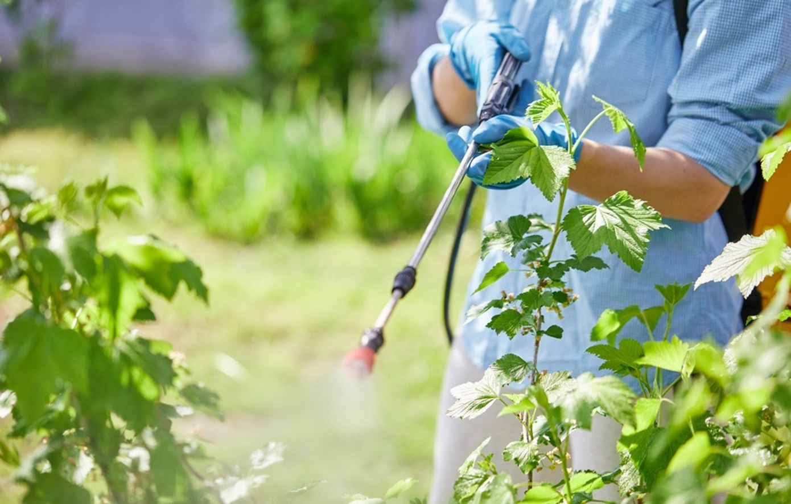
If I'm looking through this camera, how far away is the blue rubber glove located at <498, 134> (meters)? Somewhere near 1.608 meters.
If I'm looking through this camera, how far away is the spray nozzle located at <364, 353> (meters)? Somewhere near 1.527 meters.
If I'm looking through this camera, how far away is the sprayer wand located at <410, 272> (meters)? Somewhere near 1.607 meters.
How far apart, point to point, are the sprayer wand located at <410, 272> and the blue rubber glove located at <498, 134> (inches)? Around 8.2 inches, point to point.
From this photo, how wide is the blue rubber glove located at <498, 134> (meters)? My estimate is 0.093 meters.
